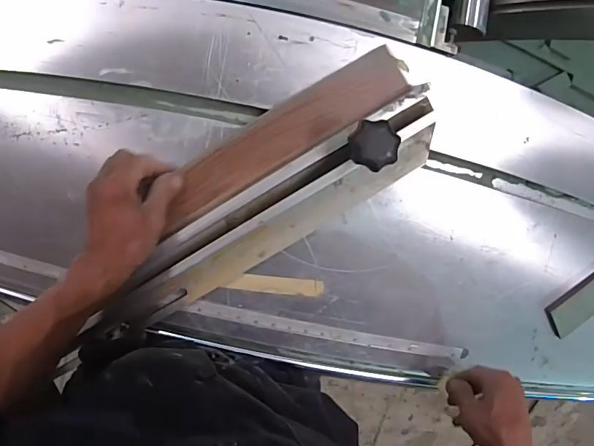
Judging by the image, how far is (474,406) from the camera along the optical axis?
44.3 centimetres

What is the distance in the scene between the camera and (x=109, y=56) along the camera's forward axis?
450 millimetres

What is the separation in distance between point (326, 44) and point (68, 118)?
30.4 cm

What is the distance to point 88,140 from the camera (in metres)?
0.467

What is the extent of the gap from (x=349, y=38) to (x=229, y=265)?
28.6cm

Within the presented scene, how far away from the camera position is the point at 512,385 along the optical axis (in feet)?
1.439

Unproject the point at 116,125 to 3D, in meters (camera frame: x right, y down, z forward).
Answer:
(-0.200, -0.110, 0.466)

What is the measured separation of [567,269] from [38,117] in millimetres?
706

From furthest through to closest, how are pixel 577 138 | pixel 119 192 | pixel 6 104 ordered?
pixel 577 138
pixel 6 104
pixel 119 192

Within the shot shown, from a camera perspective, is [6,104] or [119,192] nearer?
[119,192]

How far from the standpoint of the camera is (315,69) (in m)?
0.467

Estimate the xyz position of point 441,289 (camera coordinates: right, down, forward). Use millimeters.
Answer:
(175, 80, 521)

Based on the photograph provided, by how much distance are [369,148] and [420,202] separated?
0.142 meters

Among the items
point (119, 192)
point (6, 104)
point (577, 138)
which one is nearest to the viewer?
point (119, 192)

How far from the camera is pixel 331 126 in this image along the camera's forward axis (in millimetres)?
464

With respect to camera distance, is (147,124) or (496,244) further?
(496,244)

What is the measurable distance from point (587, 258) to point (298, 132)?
44.1 cm

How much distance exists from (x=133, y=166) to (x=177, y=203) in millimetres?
66

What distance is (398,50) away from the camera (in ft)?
1.526

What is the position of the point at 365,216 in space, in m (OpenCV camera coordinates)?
(0.076, -0.007, 0.499)

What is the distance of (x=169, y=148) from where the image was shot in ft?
1.541

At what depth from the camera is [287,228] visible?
0.493 meters
